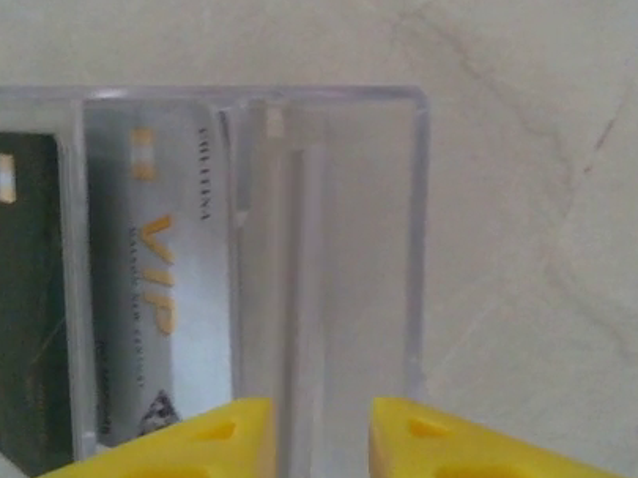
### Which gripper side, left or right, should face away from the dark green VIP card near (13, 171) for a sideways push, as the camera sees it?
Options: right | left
right

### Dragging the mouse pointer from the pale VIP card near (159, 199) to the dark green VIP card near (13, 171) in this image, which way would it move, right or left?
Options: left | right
left

